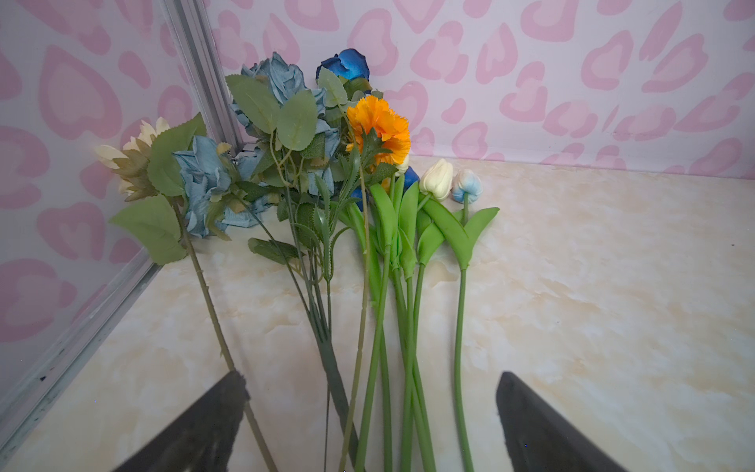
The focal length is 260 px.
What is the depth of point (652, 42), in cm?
33.3
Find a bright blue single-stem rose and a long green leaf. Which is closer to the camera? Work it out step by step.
Bright blue single-stem rose: at (347, 64), depth ≈ 33.6 cm
Long green leaf: at (148, 218), depth ≈ 26.2 cm
Compare the depths: 26.2 < 33.6
Answer: long green leaf
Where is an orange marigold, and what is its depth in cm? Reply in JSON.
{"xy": [371, 113], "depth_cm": 26.2}
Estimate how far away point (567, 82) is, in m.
0.367
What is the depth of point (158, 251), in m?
0.261
